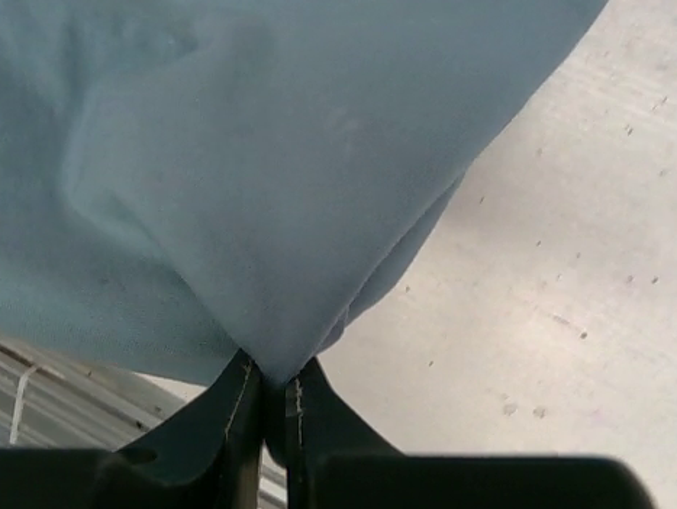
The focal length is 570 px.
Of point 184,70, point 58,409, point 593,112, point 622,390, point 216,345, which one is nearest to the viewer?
point 216,345

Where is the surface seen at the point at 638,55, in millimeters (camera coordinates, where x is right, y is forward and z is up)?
(128, 255, 85)

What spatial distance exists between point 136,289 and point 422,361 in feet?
0.64

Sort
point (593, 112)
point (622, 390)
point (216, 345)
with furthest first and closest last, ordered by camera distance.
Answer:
point (622, 390)
point (593, 112)
point (216, 345)

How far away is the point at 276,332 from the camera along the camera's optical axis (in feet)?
0.44

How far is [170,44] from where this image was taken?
177mm

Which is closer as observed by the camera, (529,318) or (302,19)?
(302,19)

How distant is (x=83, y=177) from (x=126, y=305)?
0.129ft

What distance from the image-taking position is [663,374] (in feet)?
0.93

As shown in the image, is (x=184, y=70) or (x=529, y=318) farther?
(x=529, y=318)

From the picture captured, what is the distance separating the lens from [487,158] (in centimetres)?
27.8

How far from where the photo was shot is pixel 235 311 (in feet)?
0.46

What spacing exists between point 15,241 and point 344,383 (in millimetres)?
212

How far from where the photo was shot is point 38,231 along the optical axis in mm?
150

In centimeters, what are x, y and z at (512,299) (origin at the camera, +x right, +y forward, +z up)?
(8.7, 29.1, -2.3)

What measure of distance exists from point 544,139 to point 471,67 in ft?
0.34

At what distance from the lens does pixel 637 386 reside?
11.36 inches

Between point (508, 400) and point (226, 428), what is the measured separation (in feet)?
0.81

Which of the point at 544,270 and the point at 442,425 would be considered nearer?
the point at 544,270

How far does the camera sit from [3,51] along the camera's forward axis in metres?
0.17

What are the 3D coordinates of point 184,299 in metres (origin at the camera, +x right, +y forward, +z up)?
(-0.041, 0.149, -0.012)

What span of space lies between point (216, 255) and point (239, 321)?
0.02 meters

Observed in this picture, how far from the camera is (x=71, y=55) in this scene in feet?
0.57
